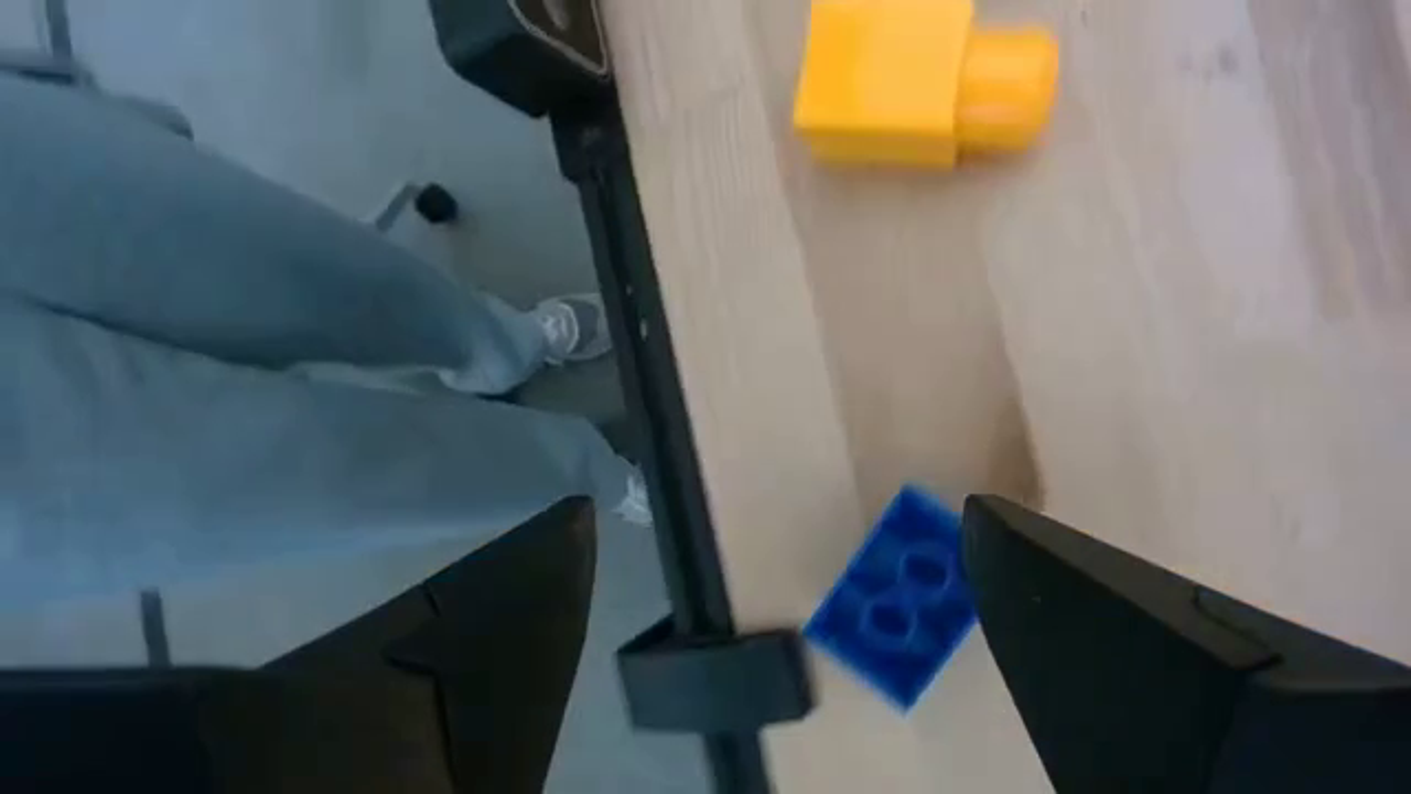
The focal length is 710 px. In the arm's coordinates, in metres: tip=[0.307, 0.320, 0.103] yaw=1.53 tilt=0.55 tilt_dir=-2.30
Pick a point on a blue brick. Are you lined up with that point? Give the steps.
Blue brick: pixel (896, 596)
Spot straight below the gripper: (896, 464)
Error right in the image ≈ 0.005 m
Error up in the image ≈ -0.031 m
Image right, in the arm's axes = (cos(yaw), sin(yaw)) = (cos(1.53), sin(1.53)) = (0.041, 0.999)
Image up, in the arm's axes = (-sin(yaw), cos(yaw)) = (-0.999, 0.041)
Move = error right × image right + error up × image up = 0.005 × (0.041, 0.999) + (-0.031) × (-0.999, 0.041) = (0.031, 0.004) m
Target = tip + move = (0.307, 0.320) + (0.031, 0.004) = (0.338, 0.324) m
Length of the move = √(0.031² + 0.004²) = 0.031 m
Lined up (within 0.02 m)? 0.031 ≥ 0.02, so no
